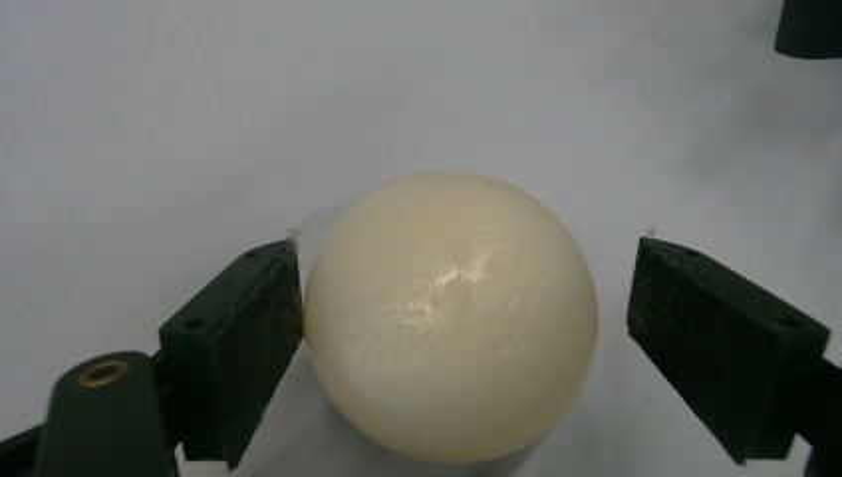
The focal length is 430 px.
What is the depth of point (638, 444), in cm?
11.0
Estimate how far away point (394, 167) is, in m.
0.145
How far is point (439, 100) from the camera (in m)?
0.162
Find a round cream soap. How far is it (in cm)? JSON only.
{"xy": [451, 297], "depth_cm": 9.0}
